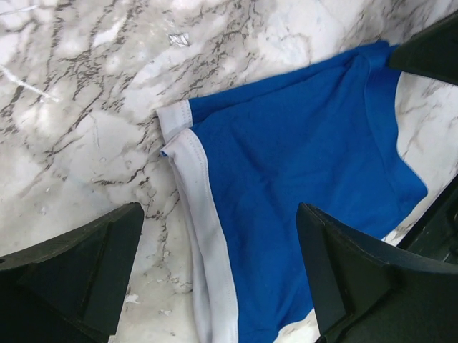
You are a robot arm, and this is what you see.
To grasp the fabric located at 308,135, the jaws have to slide right.
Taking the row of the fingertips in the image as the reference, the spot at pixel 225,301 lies below it.
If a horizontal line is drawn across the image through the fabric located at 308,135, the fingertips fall below it.
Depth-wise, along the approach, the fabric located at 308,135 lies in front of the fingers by 7.1 centimetres.
